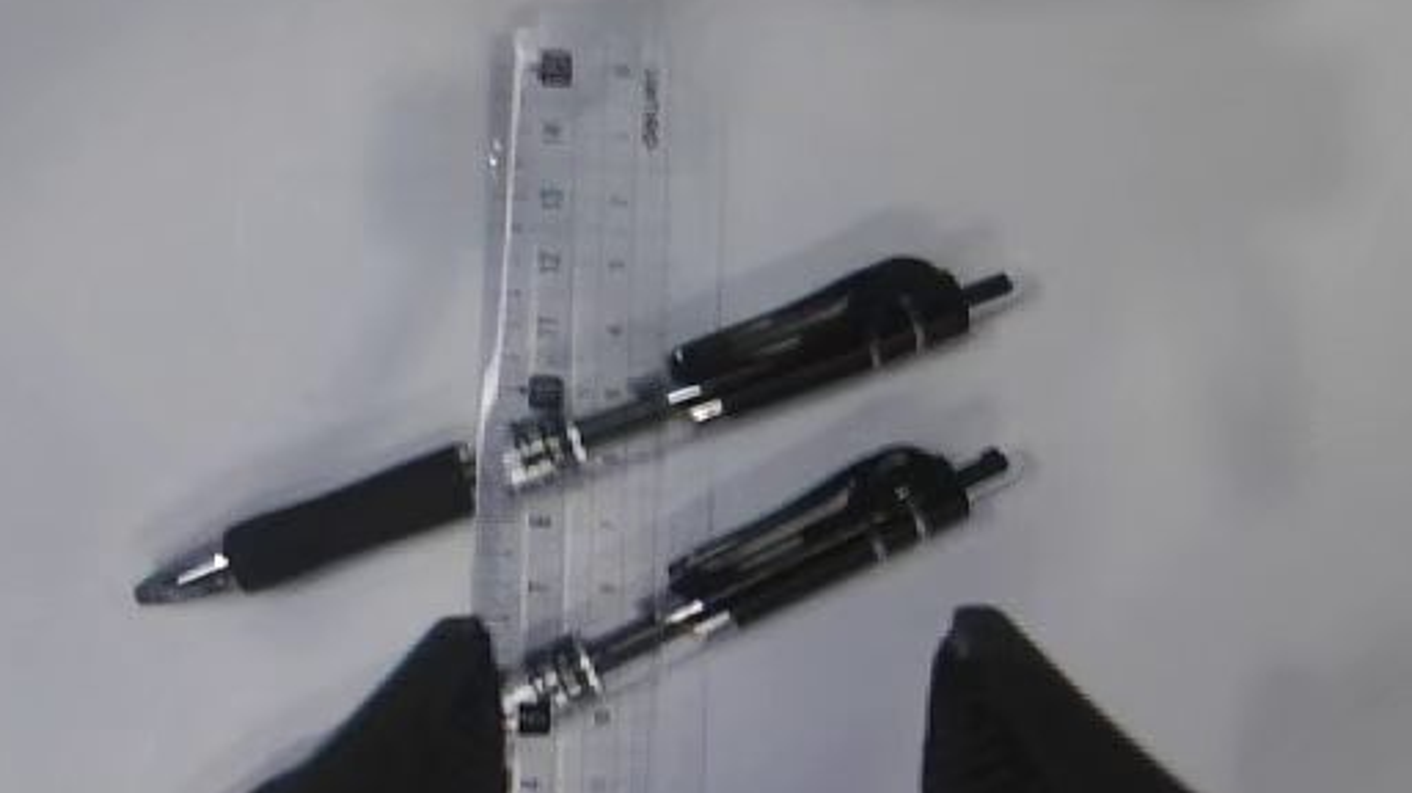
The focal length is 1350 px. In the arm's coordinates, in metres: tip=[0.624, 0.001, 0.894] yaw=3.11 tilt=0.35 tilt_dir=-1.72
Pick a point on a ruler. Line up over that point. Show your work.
Ruler: at (601, 249)
Spot straight below the gripper: (669, 472)
Gap right in the image ≈ -0.011 m
Gap up in the image ≈ 0.037 m
Image right, in the arm's axes = (cos(yaw), sin(yaw)) = (cos(3.11), sin(3.11)) = (-1.000, 0.032)
Image up, in the arm's axes = (-sin(yaw), cos(yaw)) = (-0.032, -1.000)
Move = gap right · image right + gap up · image up = -0.011 · (-1.000, 0.032) + 0.037 · (-0.032, -1.000) = (0.010, -0.037) m
New position = tip + move = (0.624, 0.001) + (0.010, -0.037) = (0.634, -0.036) m
Length of the move = √(0.010² + (-0.037)²) = 0.038 m
Lined up to begin with (within 0.02 m)? 0.038 ≥ 0.02, so no
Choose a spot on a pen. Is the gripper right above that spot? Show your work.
Pen: at (895, 309)
Spot straight below the gripper: (669, 472)
Gap right in the image ≈ 0.037 m
Gap up in the image ≈ 0.027 m
Image right, in the arm's axes = (cos(yaw), sin(yaw)) = (cos(3.11), sin(3.11)) = (-1.000, 0.032)
Image up, in the arm's axes = (-sin(yaw), cos(yaw)) = (-0.032, -1.000)
Move = gap right · image right + gap up · image up = 0.037 · (-1.000, 0.032) + 0.027 · (-0.032, -1.000) = (-0.038, -0.026) m
New position = tip + move = (0.624, 0.001) + (-0.038, -0.026) = (0.586, -0.025) m
Length of the move = √((-0.038)² + (-0.026)²) = 0.046 m
Lined up (within 0.02 m)? 0.046 ≥ 0.02, so no
